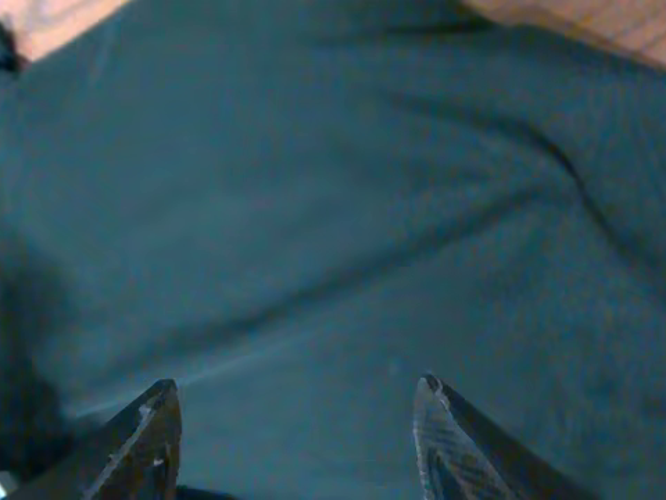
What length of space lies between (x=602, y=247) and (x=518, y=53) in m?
0.102

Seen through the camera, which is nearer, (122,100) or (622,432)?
(622,432)

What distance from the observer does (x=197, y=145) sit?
0.954 ft

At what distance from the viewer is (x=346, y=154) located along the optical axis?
25.9 cm

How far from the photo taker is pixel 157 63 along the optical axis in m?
0.293

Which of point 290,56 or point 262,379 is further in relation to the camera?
point 262,379

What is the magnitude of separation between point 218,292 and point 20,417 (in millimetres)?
250

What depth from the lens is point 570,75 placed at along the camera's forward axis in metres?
0.219

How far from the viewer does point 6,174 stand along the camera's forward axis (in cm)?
35.8

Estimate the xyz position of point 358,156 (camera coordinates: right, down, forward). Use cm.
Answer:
(1.4, -5.3, 25.7)

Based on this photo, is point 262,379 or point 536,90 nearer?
point 536,90

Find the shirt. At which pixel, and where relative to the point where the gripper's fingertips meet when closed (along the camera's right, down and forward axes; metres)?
[312,209], offset (-0.004, -0.059, 0.176)

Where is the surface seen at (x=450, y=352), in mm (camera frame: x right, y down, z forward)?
(64, 56, 255)

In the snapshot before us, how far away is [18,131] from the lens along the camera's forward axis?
0.346 m

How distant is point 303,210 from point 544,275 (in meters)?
0.135

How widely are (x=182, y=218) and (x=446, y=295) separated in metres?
0.179

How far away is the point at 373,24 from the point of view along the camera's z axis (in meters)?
0.244

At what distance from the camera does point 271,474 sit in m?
0.308
